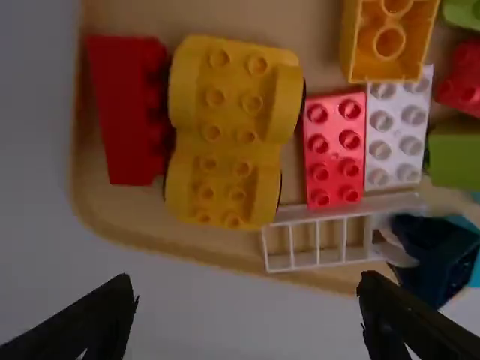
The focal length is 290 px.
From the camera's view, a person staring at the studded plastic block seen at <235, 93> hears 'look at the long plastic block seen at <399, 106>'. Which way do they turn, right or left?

right

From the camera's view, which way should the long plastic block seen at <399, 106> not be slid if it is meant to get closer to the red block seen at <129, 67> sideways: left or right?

right

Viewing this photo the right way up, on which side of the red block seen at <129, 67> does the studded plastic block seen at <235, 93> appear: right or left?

right

